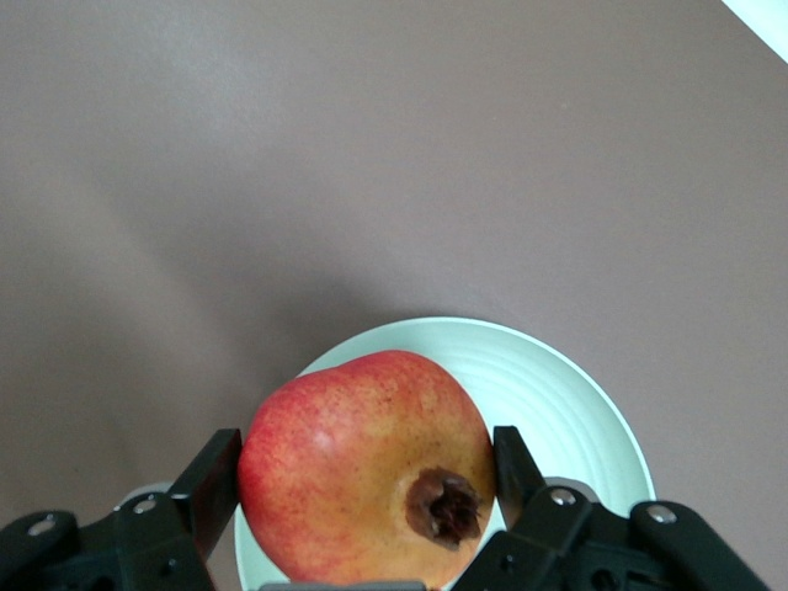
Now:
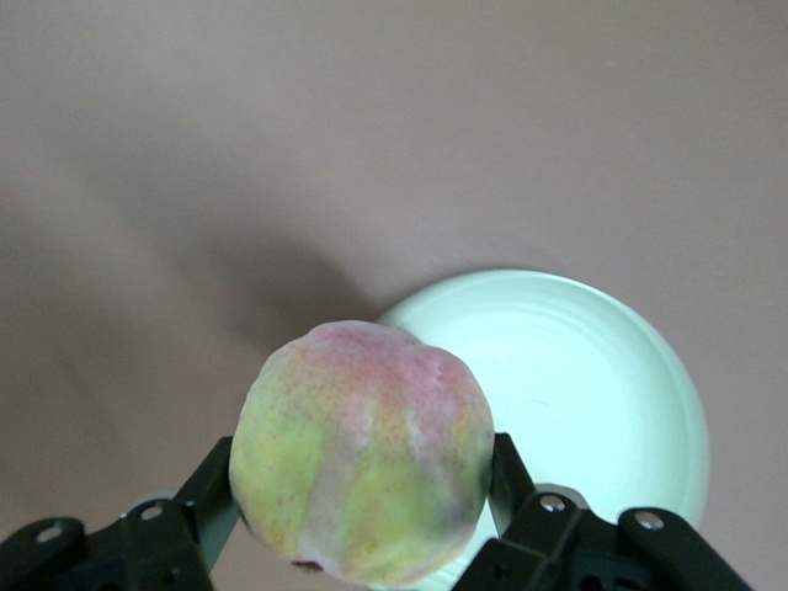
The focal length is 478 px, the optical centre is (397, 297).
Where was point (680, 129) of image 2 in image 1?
[635, 177]
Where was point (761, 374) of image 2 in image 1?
[736, 446]
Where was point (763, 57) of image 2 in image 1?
[720, 107]
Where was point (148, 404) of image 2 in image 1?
[65, 449]
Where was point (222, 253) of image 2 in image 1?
[156, 294]
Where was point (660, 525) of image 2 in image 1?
on the gripper
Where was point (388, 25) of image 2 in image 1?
[336, 76]
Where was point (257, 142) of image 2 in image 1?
[201, 185]
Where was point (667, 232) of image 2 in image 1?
[624, 283]
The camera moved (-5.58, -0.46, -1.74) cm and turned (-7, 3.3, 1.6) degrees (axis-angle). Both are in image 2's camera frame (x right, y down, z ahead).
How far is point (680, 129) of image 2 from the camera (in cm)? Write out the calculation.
Match in image 1: (635, 177)
Lens distortion: small
With the camera's turn undone = (635, 177) rotated by (7, -3.3, -1.6) degrees = (606, 110)
Shift in x = 606 - 680 = -74 px
Pixels from centre = 606 - 397 = 209 px
Depth = (focal length * move right - pixels from centre * move ahead) / shift = (478 * (-5.58) - 209 * (-1.74)) / (-74) = (-2667.24 - (-363.66)) / (-74) = -2303.58 / (-74) = 31.1 cm
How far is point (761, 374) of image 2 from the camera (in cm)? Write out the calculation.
Match in image 1: (736, 446)
Lens distortion: small
With the camera's turn undone = (736, 446) rotated by (7, -3.3, -1.6) degrees = (691, 371)
Shift in x = 691 - 761 = -70 px
Pixels from centre = 691 - 397 = 294 px
Depth = (focal length * move right - pixels from centre * move ahead) / shift = (478 * (-5.58) - 294 * (-1.74)) / (-70) = (-2667.24 - (-511.56)) / (-70) = -2155.68 / (-70) = 30.8 cm
